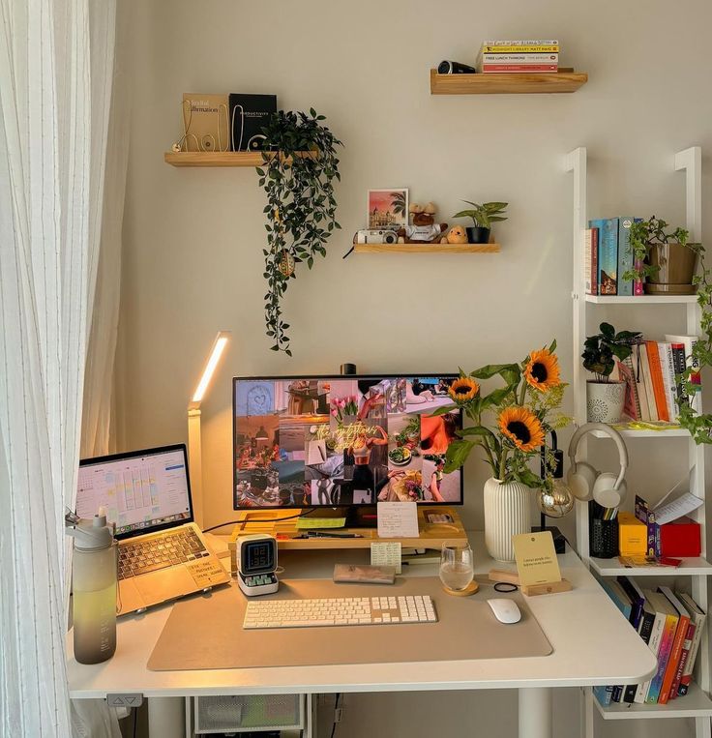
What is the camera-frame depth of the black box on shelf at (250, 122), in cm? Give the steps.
Edge pixels: (249, 93), (249, 151)
Real size parallel to the image plane: about 16.5 cm
Apparent size = 151 - 93 = 58 px
Focal length: about 740 px
Distance from the camera = focal length * real size / apparent size = 740 * 16.5 / 58 = 210.5 cm
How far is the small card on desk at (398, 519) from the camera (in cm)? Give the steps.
Edge pixels: (376, 519), (418, 519)
Real size parallel to the image plane: about 11.1 cm
Apparent size = 418 - 376 = 42 px
Distance from the camera = focal length * real size / apparent size = 740 * 11.1 / 42 = 195.6 cm
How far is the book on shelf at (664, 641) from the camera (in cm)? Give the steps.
Edge pixels: (657, 593), (656, 703)
Real size parallel to the image plane: about 30.6 cm
Apparent size = sqrt((657 - 656)^2 + (703 - 593)^2) = 110 px
Distance from the camera = focal length * real size / apparent size = 740 * 30.6 / 110 = 205.9 cm
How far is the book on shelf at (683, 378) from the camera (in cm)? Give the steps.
Edge pixels: (681, 336), (691, 409)
Real size parallel to the image plane: about 20.7 cm
Apparent size = sqrt((691 - 681)^2 + (409 - 336)^2) = 74 px
Distance from the camera = focal length * real size / apparent size = 740 * 20.7 / 74 = 207.0 cm
